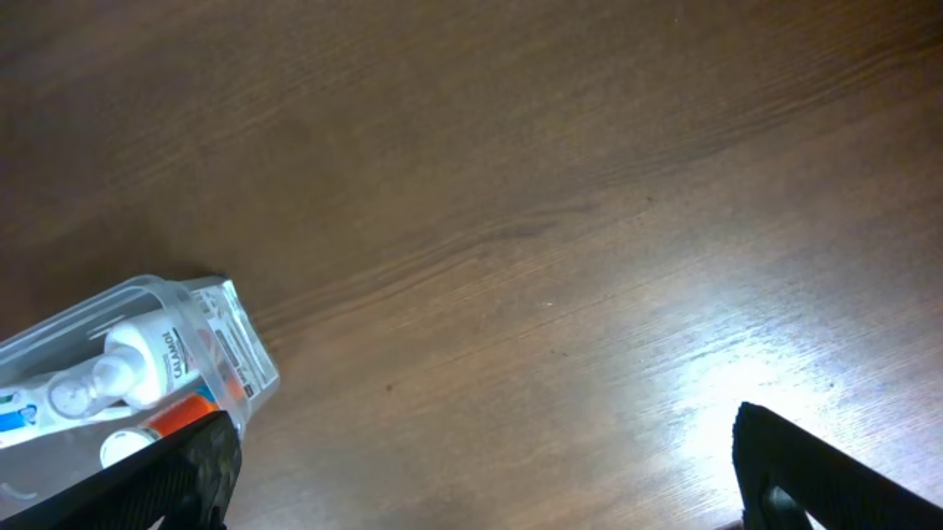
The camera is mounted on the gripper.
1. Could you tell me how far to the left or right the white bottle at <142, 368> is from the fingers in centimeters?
21.3 left
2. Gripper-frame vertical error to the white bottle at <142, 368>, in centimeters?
11.9 down
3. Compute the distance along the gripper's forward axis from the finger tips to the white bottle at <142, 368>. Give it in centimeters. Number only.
17.9
